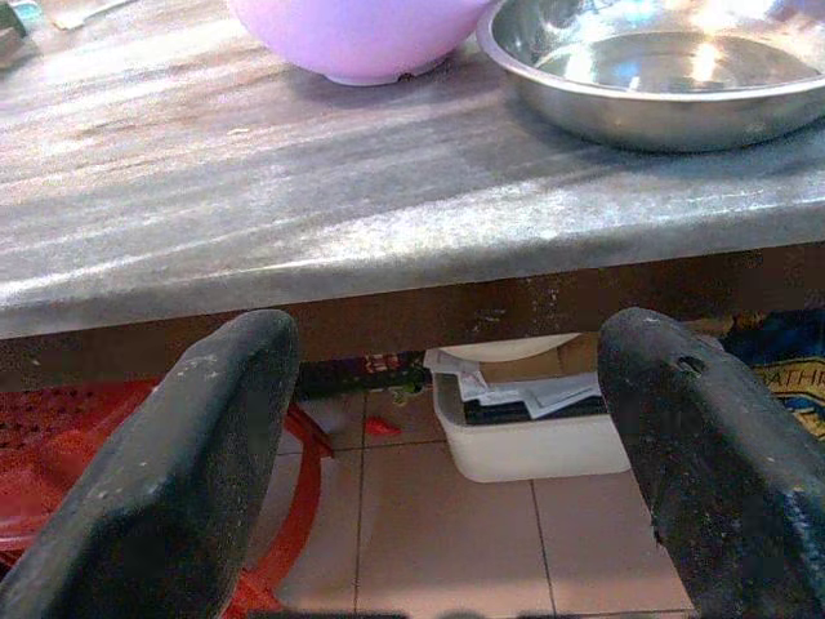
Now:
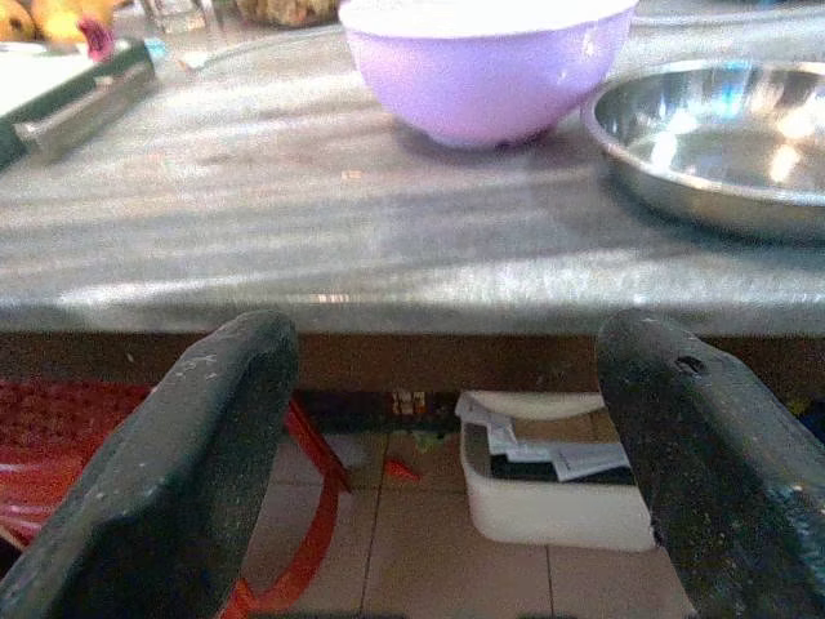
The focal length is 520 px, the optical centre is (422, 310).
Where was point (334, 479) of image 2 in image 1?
[314, 445]
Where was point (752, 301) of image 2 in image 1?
[669, 221]
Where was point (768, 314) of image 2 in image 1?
[688, 233]
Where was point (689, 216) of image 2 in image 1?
[600, 133]
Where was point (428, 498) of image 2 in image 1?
[410, 450]
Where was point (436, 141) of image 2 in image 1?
[333, 81]
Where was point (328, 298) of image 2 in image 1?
[206, 276]
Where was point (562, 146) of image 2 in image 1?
[468, 71]
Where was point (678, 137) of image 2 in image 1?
[593, 46]
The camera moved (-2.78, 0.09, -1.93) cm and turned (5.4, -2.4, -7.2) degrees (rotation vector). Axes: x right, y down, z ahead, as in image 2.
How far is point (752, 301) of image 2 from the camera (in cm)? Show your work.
Match in image 1: (669, 221)
Lens distortion: small
Corrected for the turn = (669, 221) rotated by (-5.4, 2.4, 7.2) degrees = (700, 303)
Disparity in x = 700 − 752 = -52 px
Pixels from centre = 700 − 422 = 278 px
Depth = (focal length × move right − pixels from centre × move ahead) ÷ disparity = (520 × (-2.78) − 278 × (-1.93)) ÷ (-52) = (-1445.6 − (-536.54)) ÷ (-52) = -909.06 ÷ (-52) = 17.5 cm
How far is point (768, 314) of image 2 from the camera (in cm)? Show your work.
Match in image 1: (688, 233)
Lens distortion: small
Corrected for the turn = (688, 233) rotated by (-5.4, 2.4, 7.2) degrees = (719, 317)
Disparity in x = 719 − 768 = -49 px
Pixels from centre = 719 − 422 = 297 px
Depth = (focal length × move right − pixels from centre × move ahead) ÷ disparity = (520 × (-2.78) − 297 × (-1.93)) ÷ (-49) = (-1445.6 − (-573.21)) ÷ (-49) = -872.39 ÷ (-49) = 17.8 cm
